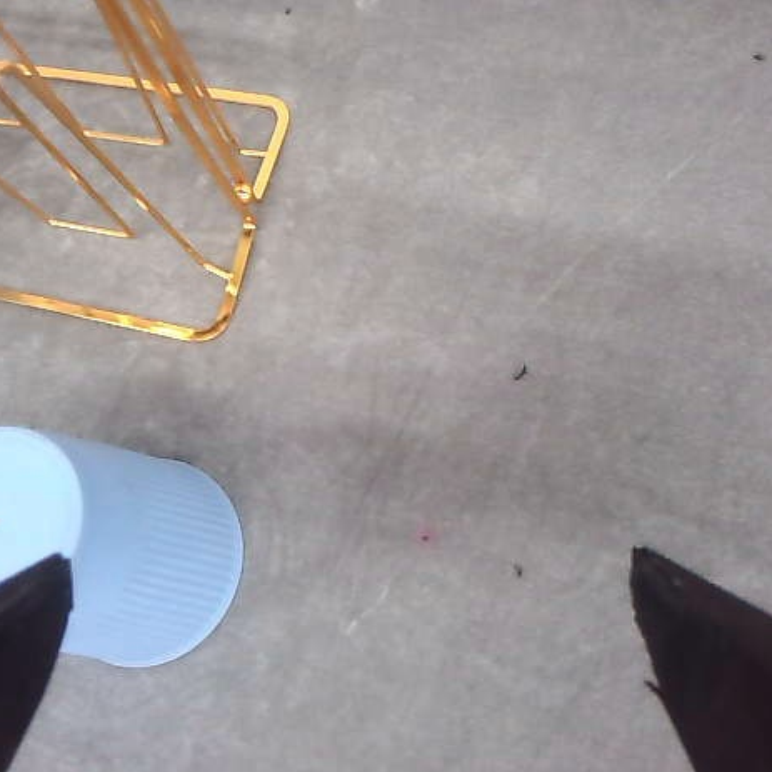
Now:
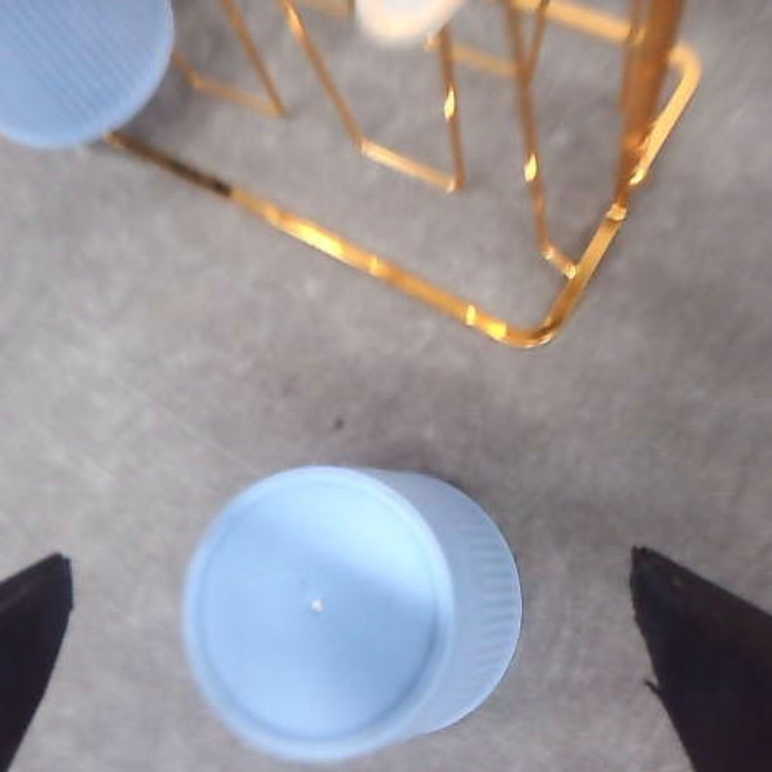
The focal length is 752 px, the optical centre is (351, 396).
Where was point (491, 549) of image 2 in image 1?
[181, 484]
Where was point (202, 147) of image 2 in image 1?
out of view
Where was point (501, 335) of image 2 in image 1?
[188, 336]
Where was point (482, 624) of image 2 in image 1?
[149, 523]
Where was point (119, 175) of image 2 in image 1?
out of view
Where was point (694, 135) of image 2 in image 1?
[294, 158]
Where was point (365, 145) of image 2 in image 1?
[54, 221]
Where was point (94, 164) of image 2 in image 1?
out of view
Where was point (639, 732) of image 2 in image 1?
[341, 594]
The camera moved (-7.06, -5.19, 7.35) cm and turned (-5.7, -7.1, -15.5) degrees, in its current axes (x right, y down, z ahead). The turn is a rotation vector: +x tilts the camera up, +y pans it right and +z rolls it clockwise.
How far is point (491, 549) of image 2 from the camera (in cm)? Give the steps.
Same point in image 1: (181, 484)
Lens distortion: small
Without the rotation = (181, 484) rotated by (5.7, 7.1, 15.5) degrees = (269, 374)
Disparity in x = 269 - 491 = -222 px
Pixels from centre = 269 - 351 = -82 px
Depth = (focal length × move right - pixels from centre × move ahead) / disparity = (752 × (-7.06) - (-82) × 7.35) / (-222) = (-5309.12 - (-602.7)) / (-222) = -4706.42 / (-222) = 21.2 cm
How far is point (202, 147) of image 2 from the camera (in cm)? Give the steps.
Same point in image 1: out of view, so can't triangulate
Estimated depth ≈ 31.4 cm
